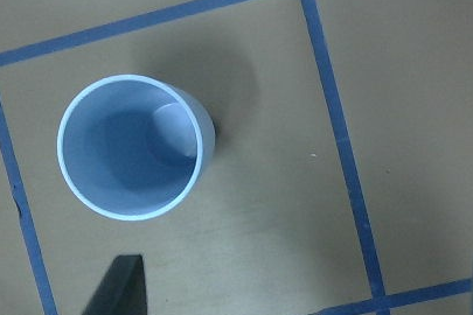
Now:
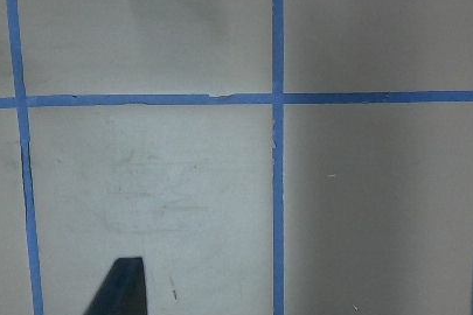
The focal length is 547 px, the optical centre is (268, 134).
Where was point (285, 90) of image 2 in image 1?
[388, 291]
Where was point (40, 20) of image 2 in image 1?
[72, 269]
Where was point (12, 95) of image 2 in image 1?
out of view
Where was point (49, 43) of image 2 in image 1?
[88, 294]
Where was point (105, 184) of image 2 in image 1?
out of view
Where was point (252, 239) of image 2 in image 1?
out of view
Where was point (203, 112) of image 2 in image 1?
out of view
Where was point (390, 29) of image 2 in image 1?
out of view
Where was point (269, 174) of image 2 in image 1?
out of view
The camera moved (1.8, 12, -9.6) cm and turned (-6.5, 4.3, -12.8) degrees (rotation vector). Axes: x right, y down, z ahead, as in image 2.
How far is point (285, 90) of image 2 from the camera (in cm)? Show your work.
Same point in image 1: (388, 291)
Lens distortion: small
Without the rotation = (388, 291) rotated by (6.5, -4.3, 12.8) degrees = (314, 242)
Disparity in y = 242 − 90 = 152 px
Pixels from centre = 242 − 134 = 108 px
Depth = (focal length × move down − pixels from centre × move ahead) ÷ disparity = (547 × 12 − 108 × (-9.6)) ÷ 152 = (6564 − (-1036.8)) ÷ 152 = 7600.8 ÷ 152 = 50.0 cm
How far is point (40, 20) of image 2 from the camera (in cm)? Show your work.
Same point in image 1: (72, 269)
Lens distortion: small
Without the rotation = (72, 269) rotated by (6.5, -4.3, 12.8) degrees = (10, 157)
Disparity in y = 157 − 20 = 137 px
Pixels from centre = 157 − 134 = 23 px
Depth = (focal length × move down − pixels from centre × move ahead) ÷ disparity = (547 × 12 − 23 × (-9.6)) ÷ 137 = (6564 − (-220.8)) ÷ 137 = 6784.8 ÷ 137 = 49.5 cm
